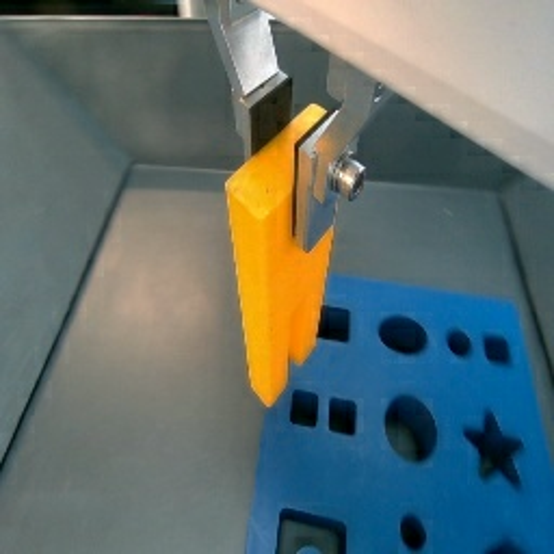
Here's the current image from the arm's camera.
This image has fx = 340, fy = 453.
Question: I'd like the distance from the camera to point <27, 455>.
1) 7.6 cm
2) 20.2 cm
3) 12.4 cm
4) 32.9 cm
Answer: 4) 32.9 cm

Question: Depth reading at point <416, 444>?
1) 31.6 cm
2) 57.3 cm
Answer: 1) 31.6 cm

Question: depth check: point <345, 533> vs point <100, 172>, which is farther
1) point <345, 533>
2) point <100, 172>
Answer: 2) point <100, 172>

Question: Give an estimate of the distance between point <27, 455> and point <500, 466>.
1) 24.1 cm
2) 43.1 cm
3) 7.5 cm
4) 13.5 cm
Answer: 2) 43.1 cm

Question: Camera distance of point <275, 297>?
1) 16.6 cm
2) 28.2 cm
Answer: 1) 16.6 cm

